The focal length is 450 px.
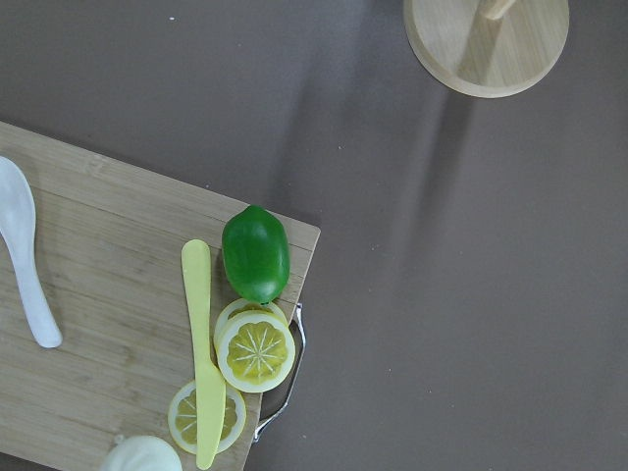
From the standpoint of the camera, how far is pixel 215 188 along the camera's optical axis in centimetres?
38.1

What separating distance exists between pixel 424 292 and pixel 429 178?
0.326 ft

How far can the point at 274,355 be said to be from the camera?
34.4 centimetres

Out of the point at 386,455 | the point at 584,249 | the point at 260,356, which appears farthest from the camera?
the point at 584,249

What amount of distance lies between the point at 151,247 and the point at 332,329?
160 mm

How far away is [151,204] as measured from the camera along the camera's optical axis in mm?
362

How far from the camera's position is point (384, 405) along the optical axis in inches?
14.87

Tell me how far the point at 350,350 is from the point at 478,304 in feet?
0.383

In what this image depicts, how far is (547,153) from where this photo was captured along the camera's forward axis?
15.88 inches

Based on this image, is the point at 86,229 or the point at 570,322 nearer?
the point at 86,229

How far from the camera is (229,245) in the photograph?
1.056 feet

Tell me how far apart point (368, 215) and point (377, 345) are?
0.362 ft

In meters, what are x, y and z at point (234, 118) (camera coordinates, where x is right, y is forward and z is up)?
(-0.069, 0.387, 0.099)

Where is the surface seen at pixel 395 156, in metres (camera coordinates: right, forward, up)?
(0.070, 0.394, 0.067)

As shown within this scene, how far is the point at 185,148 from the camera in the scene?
382 mm

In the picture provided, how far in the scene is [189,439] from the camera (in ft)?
1.134

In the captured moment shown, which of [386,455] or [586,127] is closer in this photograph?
[386,455]

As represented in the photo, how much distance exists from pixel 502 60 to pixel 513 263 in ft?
0.584

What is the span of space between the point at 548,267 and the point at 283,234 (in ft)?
0.777

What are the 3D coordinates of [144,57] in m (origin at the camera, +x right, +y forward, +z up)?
(-0.145, 0.385, 0.150)

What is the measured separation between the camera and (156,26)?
0.388m

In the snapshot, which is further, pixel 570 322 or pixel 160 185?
pixel 570 322

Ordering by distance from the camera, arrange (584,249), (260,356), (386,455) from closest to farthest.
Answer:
1. (260,356)
2. (386,455)
3. (584,249)
